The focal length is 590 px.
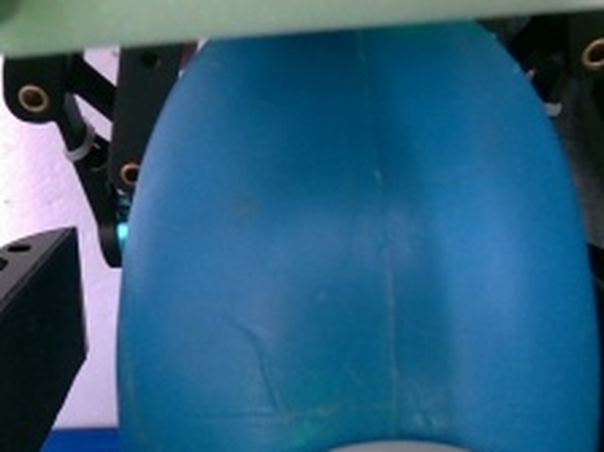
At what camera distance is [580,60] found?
0.112 metres

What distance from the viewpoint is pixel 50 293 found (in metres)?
0.087

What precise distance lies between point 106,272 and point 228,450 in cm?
25.3

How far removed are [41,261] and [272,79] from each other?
48 mm

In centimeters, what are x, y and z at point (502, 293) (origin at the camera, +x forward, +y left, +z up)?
(5.9, -1.9, -0.7)

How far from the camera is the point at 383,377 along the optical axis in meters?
0.056

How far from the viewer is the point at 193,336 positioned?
57 millimetres

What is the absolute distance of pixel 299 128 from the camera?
61 millimetres

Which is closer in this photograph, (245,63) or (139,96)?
(245,63)

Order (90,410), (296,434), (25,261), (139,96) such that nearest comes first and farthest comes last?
(296,434), (25,261), (139,96), (90,410)

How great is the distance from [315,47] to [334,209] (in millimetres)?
18

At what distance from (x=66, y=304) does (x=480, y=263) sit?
0.220ft

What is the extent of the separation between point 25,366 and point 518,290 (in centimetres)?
6.4

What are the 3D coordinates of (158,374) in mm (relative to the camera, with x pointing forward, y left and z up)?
(58, 15, -15)

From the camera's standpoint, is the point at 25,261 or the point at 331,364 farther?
the point at 25,261

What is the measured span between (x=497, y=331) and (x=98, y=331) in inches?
10.84

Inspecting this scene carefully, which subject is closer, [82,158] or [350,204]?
[350,204]

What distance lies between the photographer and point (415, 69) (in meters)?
0.063

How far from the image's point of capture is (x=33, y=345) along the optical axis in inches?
3.20

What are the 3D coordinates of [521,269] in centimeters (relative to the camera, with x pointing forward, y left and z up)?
(6.0, -2.1, -0.4)

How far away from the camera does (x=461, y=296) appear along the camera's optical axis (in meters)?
0.058

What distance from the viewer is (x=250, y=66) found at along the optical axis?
0.063m

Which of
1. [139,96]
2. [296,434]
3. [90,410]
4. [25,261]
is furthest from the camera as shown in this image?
[90,410]
